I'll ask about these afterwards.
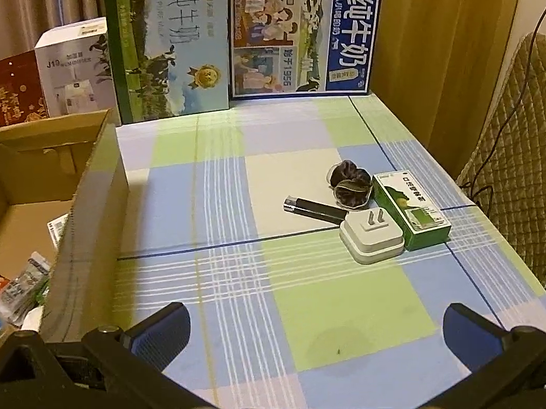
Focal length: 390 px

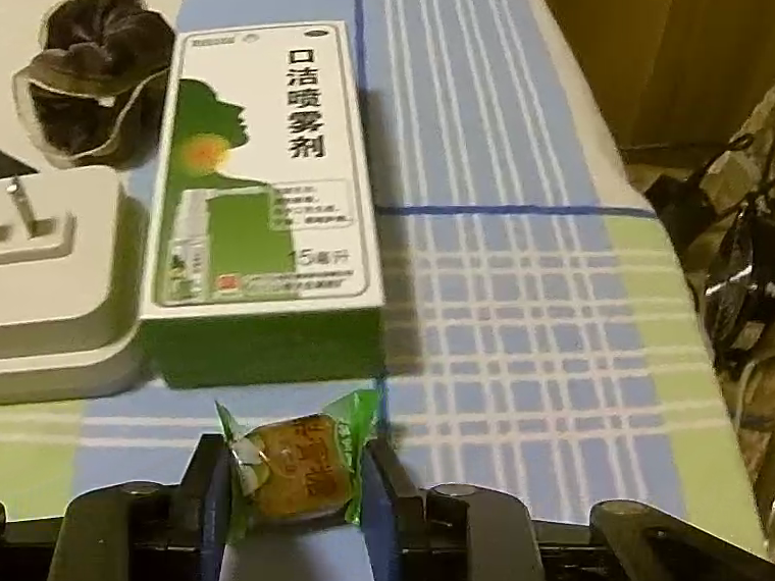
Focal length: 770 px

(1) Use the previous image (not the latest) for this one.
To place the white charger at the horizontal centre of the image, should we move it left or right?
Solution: left
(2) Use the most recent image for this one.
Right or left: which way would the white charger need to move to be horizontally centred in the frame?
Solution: right
